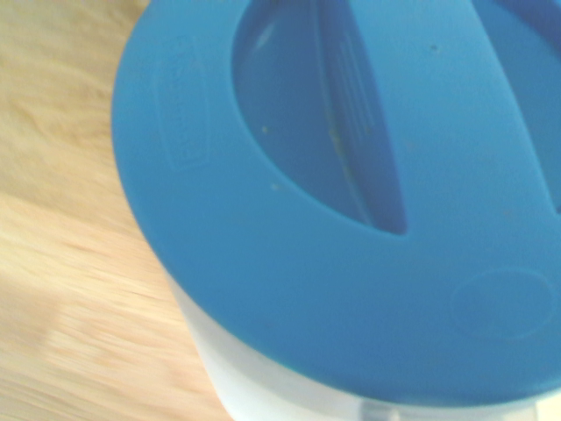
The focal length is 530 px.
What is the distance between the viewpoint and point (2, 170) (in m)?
0.403

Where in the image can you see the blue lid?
(351,192)

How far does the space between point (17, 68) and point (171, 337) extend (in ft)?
0.793

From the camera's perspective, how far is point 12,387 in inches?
14.63

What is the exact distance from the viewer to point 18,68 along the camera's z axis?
0.421 meters

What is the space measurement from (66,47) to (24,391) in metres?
0.261

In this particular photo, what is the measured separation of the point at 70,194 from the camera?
1.323ft

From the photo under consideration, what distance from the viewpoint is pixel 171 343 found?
0.385 m

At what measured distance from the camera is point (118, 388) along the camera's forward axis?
0.376 meters

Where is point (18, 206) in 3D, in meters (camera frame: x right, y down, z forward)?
(-0.195, 0.001, 0.399)

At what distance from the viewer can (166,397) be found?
0.376m

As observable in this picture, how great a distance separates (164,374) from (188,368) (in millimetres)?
17

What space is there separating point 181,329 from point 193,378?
1.39 inches

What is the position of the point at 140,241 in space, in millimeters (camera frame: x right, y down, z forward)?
(-106, 27, 400)

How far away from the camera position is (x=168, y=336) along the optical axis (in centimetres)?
38.5
